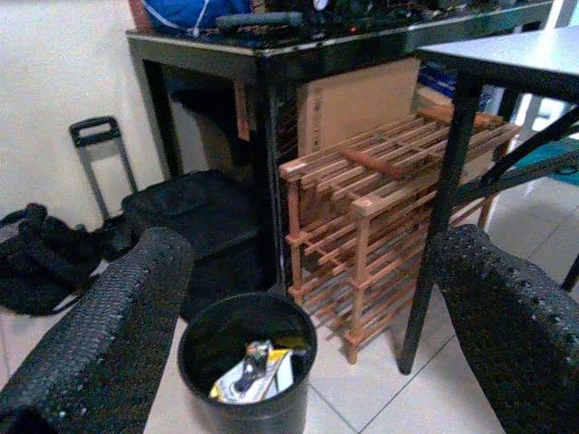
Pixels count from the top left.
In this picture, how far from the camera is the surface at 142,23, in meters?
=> I'd say 1.166 meters.
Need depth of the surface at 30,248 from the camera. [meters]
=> I'd say 0.958 meters.
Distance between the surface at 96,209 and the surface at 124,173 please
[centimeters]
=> That's roughly 16.5 centimeters.
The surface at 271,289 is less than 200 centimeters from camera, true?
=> Yes.
